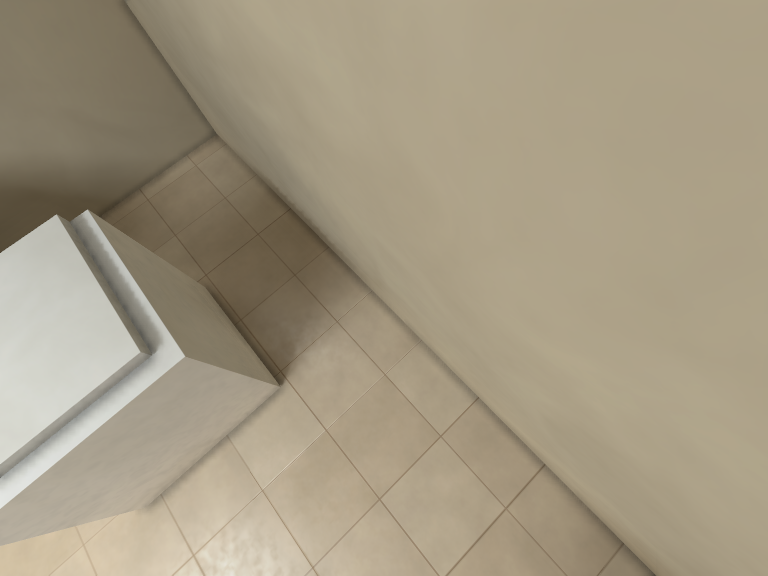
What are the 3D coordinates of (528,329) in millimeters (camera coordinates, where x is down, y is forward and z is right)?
(68, 590, 236)

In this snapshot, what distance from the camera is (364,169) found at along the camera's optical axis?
665mm

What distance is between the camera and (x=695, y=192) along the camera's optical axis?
0.24 m

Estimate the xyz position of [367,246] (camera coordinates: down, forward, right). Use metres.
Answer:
(-0.122, 1.065, -0.049)

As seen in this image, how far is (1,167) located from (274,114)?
141.4 centimetres

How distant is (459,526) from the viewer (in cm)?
120.1

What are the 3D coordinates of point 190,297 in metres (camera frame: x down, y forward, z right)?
(0.034, 1.297, -0.694)

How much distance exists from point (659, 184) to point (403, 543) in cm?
132.6

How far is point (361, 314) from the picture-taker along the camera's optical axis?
1514mm

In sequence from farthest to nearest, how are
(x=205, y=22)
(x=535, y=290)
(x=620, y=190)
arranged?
(x=205, y=22) > (x=535, y=290) > (x=620, y=190)

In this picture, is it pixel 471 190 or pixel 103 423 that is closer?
pixel 471 190

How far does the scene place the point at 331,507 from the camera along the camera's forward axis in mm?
1261

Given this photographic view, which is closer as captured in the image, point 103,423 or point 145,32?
point 103,423

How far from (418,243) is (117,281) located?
82.0 centimetres

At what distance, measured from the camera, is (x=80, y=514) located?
1031 millimetres

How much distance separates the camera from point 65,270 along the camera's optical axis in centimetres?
94.5

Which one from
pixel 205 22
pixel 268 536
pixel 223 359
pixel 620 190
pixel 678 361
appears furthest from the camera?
pixel 268 536

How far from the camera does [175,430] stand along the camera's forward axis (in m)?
1.08

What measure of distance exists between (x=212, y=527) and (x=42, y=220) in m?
1.58

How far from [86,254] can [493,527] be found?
4.850ft

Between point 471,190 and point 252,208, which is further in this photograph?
point 252,208

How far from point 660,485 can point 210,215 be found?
1.90 m

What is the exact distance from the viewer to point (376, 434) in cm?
133.4
